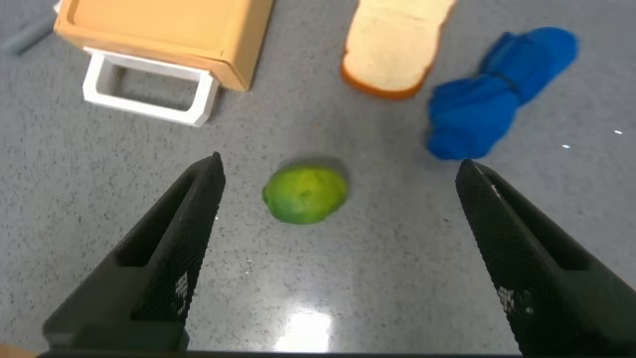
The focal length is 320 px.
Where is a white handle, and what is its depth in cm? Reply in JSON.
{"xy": [193, 117], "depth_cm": 34.9}
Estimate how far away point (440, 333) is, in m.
0.34
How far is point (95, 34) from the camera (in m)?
0.33
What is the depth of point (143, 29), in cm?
32.9
